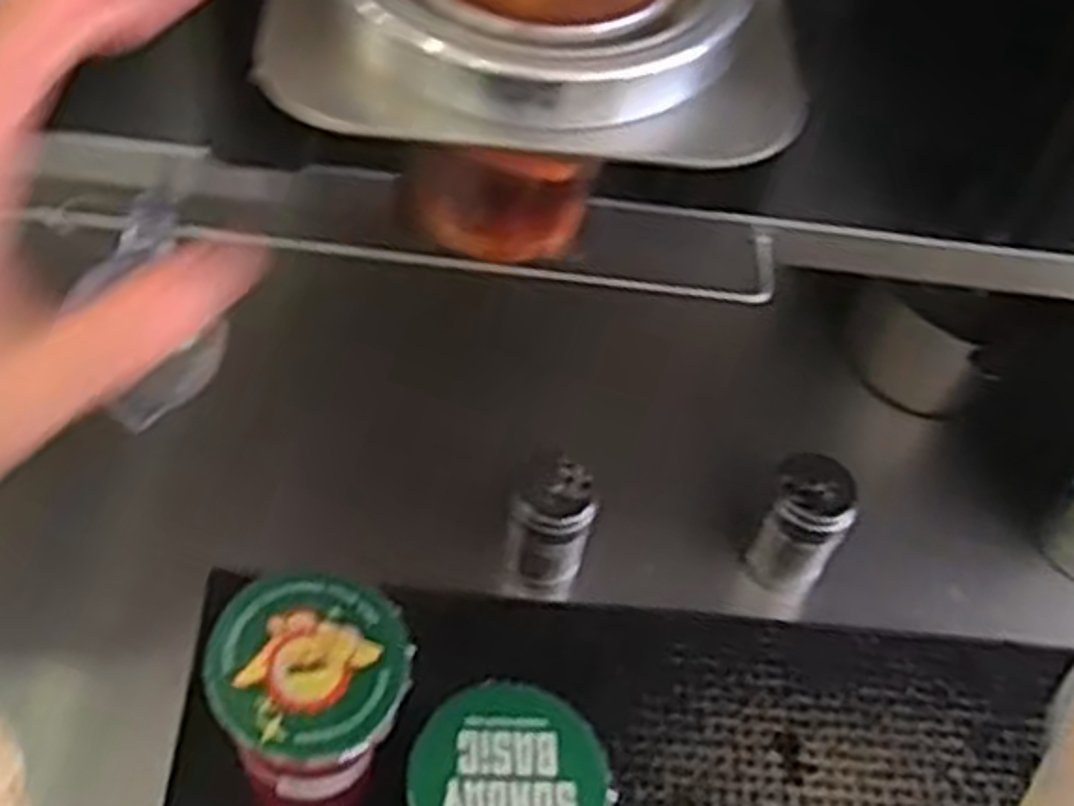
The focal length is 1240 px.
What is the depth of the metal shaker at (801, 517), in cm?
78.3
